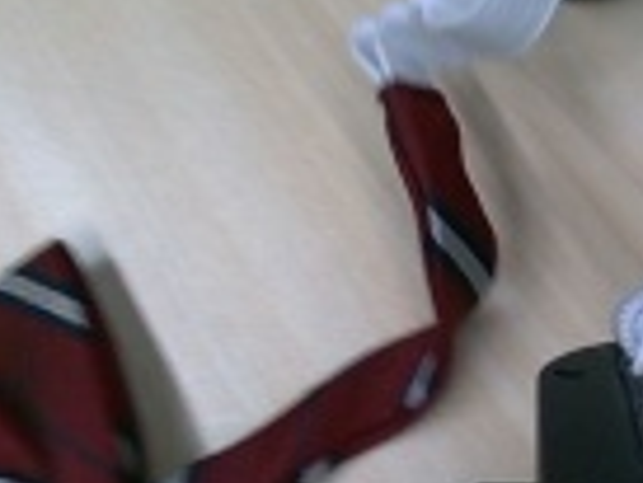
(1) Hey, which is nearer the camera, the spot at (25, 25) or the spot at (387, 349)?
Options: the spot at (25, 25) | the spot at (387, 349)
Solution: the spot at (387, 349)
(2) depth from camera for the spot at (335, 438)
Options: 16.9 centimetres | 10.3 centimetres
Solution: 16.9 centimetres
(3) From the spot at (293, 96), how far is the spot at (25, 25)?
Options: 1.8 centimetres | 3.1 centimetres | 5.3 centimetres
Solution: 5.3 centimetres
(4) What distance is the spot at (110, 222) from the camera at?
Options: 39.5 centimetres | 19.4 centimetres | 80.5 centimetres | 9.5 centimetres
Solution: 19.4 centimetres
(5) Between the spot at (387, 349) and the spot at (448, 77), how far is it?
Options: 0.6 centimetres | 1.2 centimetres | 4.9 centimetres | 2.4 centimetres
Solution: 4.9 centimetres
